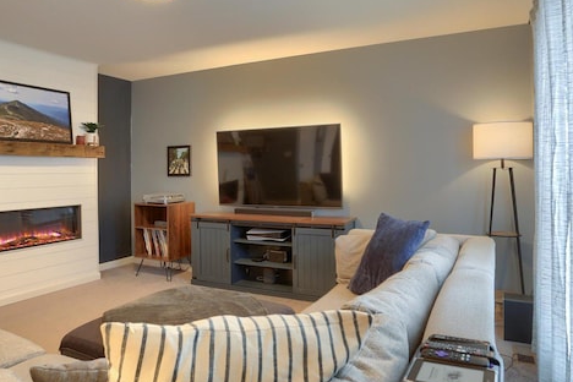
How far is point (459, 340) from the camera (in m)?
1.06
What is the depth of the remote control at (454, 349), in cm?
99.4
